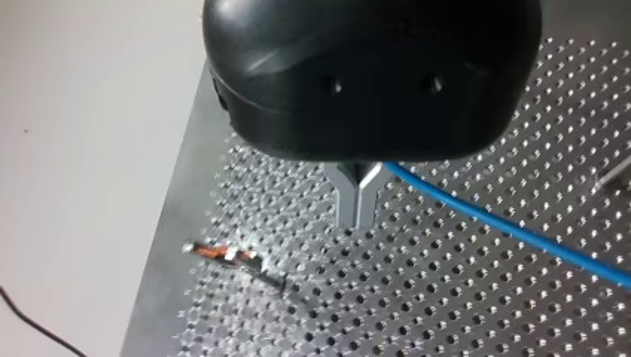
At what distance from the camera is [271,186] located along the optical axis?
17.86 inches

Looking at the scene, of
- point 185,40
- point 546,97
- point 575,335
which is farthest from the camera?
point 185,40

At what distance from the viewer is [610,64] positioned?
17.54 inches

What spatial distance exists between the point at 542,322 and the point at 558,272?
1.76 inches

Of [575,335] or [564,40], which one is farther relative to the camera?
[564,40]

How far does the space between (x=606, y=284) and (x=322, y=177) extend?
0.864 ft

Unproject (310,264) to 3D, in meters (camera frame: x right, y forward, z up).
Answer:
(-0.008, 0.421, -0.070)

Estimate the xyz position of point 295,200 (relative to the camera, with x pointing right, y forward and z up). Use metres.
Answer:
(-0.024, 0.445, -0.011)

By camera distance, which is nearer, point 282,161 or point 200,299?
point 200,299

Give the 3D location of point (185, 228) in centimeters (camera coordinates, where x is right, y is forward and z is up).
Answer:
(-13.4, 45.2, -4.0)

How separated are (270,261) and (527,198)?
244 millimetres

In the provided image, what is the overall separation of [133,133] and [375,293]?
0.320 meters

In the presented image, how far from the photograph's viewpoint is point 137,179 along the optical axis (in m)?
0.484

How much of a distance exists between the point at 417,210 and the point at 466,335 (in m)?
0.116

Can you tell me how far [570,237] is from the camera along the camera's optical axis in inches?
15.61

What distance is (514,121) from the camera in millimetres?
442

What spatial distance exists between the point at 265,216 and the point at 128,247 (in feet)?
0.475

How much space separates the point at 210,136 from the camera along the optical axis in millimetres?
483

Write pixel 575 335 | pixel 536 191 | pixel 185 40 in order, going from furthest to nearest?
pixel 185 40 → pixel 536 191 → pixel 575 335

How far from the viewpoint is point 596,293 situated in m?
0.378

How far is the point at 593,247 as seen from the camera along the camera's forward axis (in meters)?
0.391

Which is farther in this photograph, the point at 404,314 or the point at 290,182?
the point at 290,182

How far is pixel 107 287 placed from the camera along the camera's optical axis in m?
0.452
